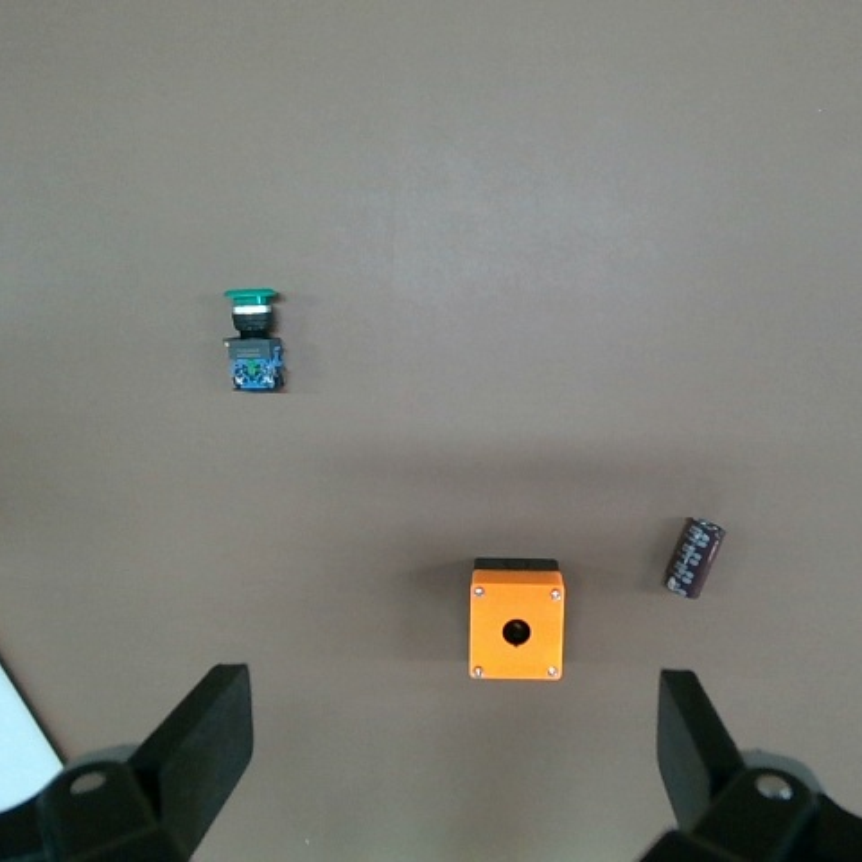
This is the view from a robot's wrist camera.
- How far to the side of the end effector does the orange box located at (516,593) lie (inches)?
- With respect to the gripper tips, the lateral displacement of the orange box located at (516,593) is 0.8 inches to the right.
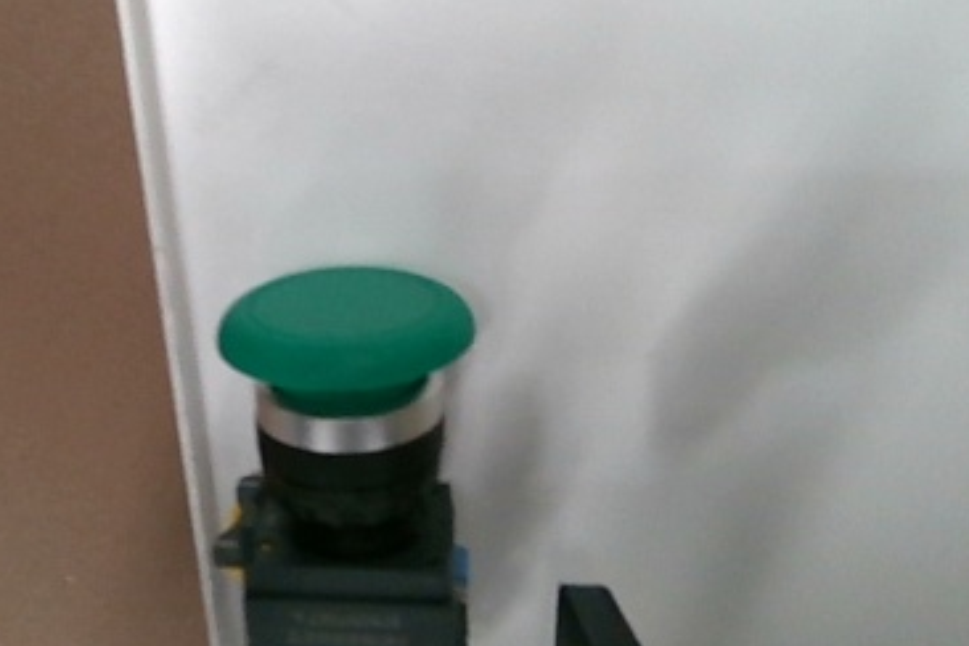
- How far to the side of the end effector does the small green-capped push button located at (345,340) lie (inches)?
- With respect to the gripper tips, the lateral displacement of the small green-capped push button located at (345,340) is 0.5 inches to the right.
